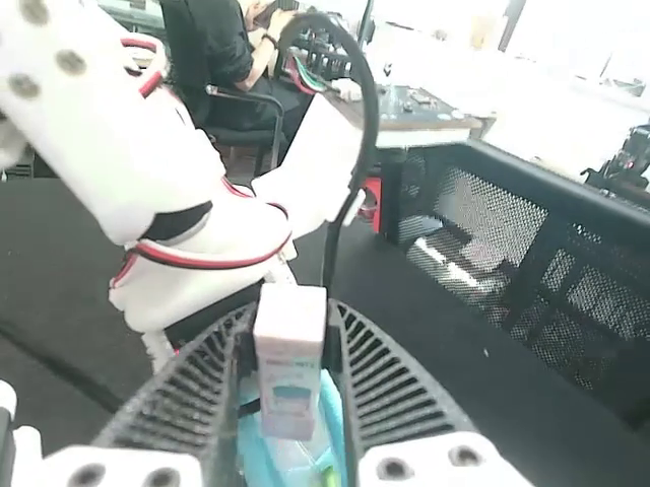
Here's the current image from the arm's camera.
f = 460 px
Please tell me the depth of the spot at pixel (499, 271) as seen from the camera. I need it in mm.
561mm
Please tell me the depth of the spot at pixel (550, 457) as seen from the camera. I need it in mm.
381mm
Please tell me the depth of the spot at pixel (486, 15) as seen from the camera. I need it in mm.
2360mm
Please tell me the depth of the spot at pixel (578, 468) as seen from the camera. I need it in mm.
379mm
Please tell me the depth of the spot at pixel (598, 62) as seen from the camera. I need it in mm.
2100mm
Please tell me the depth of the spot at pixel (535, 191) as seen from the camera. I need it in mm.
490mm
